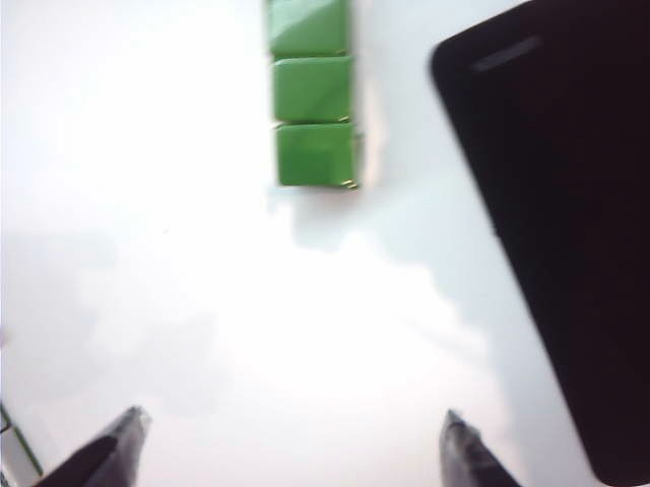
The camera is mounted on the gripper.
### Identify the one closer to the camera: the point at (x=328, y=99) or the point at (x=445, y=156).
point at (x=328, y=99)

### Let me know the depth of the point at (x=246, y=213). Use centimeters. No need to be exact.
30

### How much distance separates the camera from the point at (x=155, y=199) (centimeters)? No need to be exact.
31

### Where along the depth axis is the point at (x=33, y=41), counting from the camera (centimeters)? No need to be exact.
30

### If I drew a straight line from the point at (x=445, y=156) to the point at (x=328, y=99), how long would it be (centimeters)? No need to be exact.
8

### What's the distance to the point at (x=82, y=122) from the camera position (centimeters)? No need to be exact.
31

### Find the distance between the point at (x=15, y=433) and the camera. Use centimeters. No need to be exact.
34

